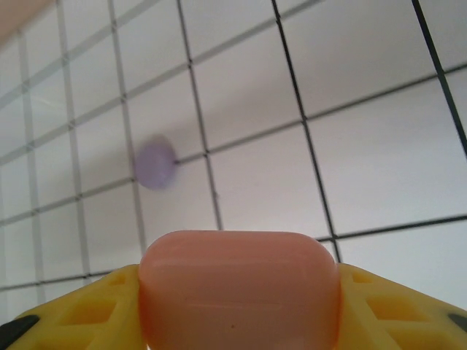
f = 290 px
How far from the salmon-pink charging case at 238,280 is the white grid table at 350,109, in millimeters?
roughly 195mm
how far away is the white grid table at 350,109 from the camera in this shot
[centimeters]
roughly 22.8cm
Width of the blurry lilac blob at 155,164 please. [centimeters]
roughly 4.5cm
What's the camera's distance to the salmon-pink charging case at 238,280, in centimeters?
roughly 7.7cm
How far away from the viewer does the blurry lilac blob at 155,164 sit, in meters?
roughly 0.290m
